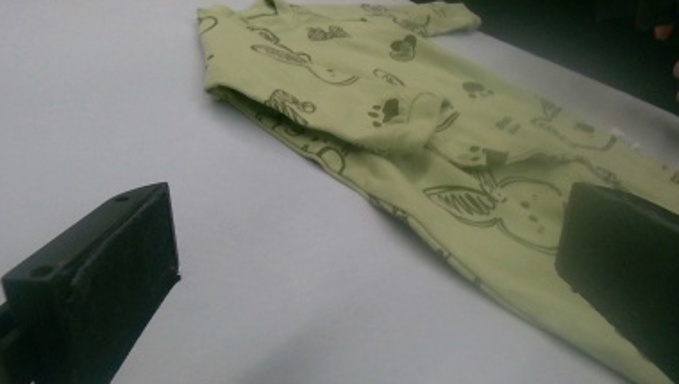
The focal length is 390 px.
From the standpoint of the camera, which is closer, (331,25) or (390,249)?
(390,249)

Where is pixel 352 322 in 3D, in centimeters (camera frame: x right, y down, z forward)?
(0.6, 5.4, 16.2)

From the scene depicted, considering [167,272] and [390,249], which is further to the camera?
[390,249]

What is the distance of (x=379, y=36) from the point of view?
0.38m

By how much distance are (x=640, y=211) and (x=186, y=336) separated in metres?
0.14

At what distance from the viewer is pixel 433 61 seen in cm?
37.2

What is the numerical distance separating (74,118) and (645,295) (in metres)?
0.26

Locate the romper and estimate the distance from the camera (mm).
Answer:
[411, 127], 233 mm

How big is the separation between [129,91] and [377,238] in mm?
186

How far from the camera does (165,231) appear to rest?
0.08m

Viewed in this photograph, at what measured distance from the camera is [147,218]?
0.253 ft

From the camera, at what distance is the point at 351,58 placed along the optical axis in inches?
13.75

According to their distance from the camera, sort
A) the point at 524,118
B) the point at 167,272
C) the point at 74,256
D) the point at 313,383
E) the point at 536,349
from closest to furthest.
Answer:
1. the point at 74,256
2. the point at 167,272
3. the point at 313,383
4. the point at 536,349
5. the point at 524,118

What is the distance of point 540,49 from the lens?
0.50 metres

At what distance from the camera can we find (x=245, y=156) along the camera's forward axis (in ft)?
0.74

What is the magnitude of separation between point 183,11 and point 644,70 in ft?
1.65

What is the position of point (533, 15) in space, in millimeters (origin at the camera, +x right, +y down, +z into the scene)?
(251, -229, 506)

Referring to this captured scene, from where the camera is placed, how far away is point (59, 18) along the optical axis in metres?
0.30
